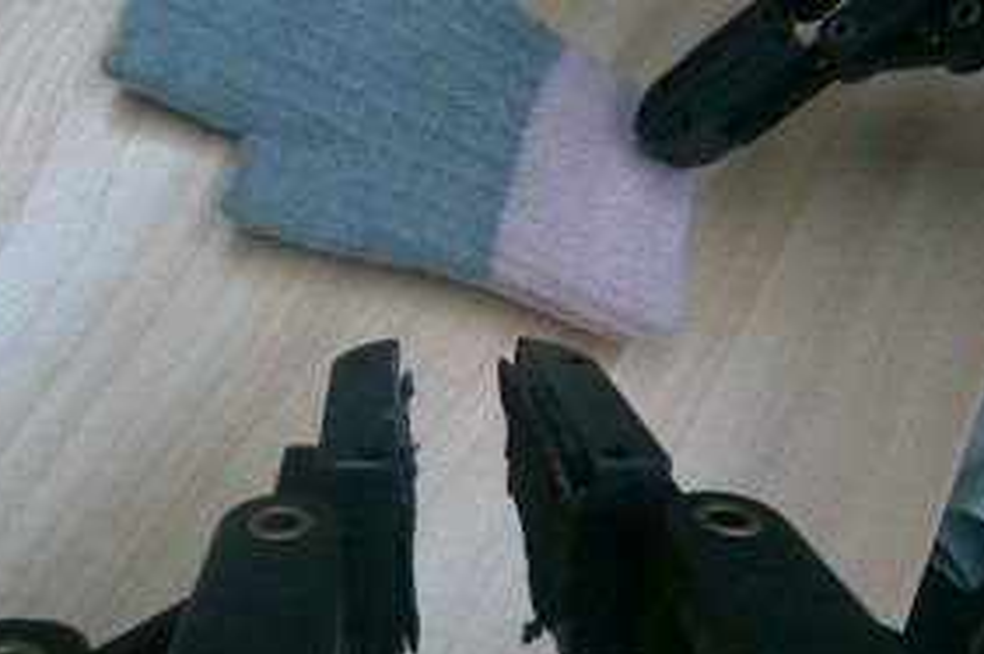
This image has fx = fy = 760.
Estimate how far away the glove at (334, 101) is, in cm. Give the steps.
Physical span ≈ 15.6 cm
Edges: (114, 34), (686, 208)
Span in the image = √((686 - 114)² + (208 - 34)²) = 598 px
Distance = focal length × physical span / span in the image = 760 × 15.6 / 598 = 19.8 cm
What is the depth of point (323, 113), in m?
0.19
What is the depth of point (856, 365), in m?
0.23
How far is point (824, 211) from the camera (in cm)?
24.1
